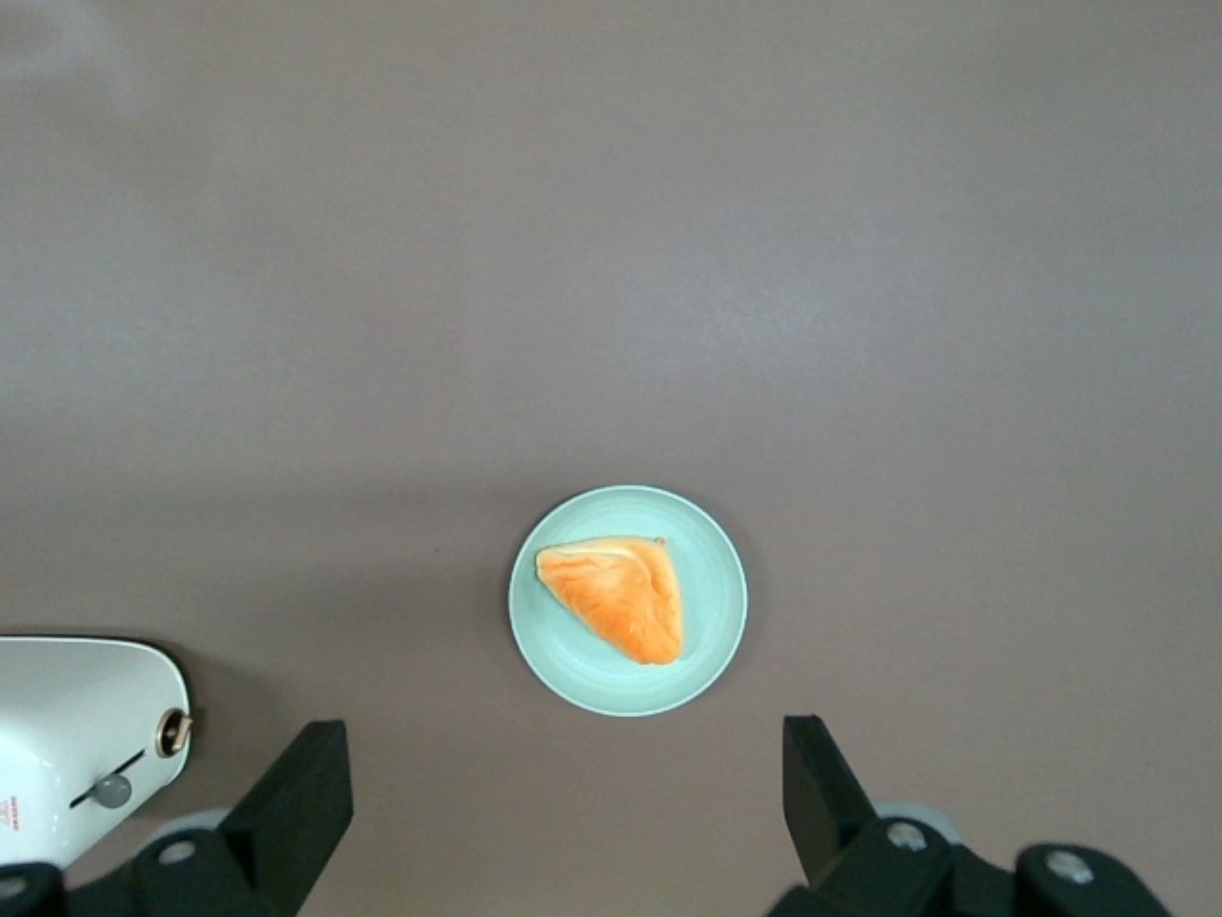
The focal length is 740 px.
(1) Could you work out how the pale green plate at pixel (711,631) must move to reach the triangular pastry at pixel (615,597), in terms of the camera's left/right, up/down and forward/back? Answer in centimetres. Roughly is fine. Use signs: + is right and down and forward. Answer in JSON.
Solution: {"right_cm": -8, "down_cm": -4, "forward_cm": -3}
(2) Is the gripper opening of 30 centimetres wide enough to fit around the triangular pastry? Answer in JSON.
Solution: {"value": true}
